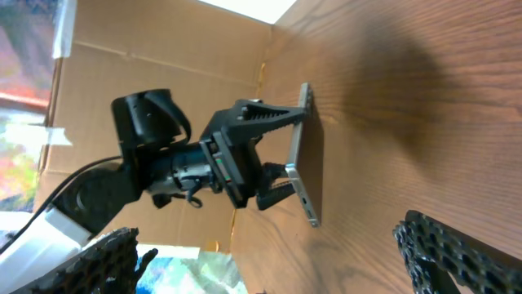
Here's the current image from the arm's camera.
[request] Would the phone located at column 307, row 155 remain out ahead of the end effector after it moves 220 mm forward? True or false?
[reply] False
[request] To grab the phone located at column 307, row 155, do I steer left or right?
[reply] right
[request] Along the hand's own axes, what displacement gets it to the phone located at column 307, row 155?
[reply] Right: 44 mm, down: 39 mm, forward: 149 mm
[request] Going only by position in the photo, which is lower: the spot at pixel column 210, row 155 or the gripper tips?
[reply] The gripper tips
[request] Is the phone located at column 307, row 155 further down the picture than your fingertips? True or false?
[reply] False
